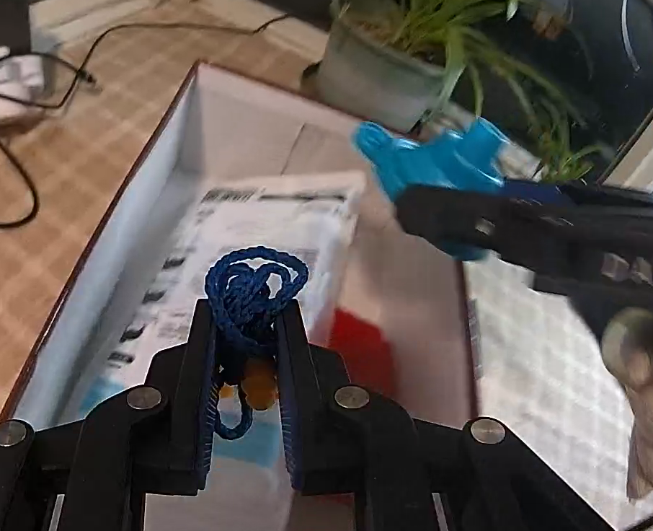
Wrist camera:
(1) How far is the point at (x=429, y=309) from me, looking through this camera?
Solution: 0.260m
(2) Between the point at (x=150, y=29) and the point at (x=407, y=345), which is nearer the lens?
Solution: The point at (x=407, y=345)
(3) Is the point at (x=251, y=226) less than 0.5m away from where the picture was taken? (yes/no)
Solution: Yes
(4) Of the point at (x=476, y=57) and the point at (x=590, y=145), is the latter farther from the camera? (yes/no)
Solution: Yes
(5) Estimate how far from the lens the point at (x=173, y=330) is.
Solution: 0.222m
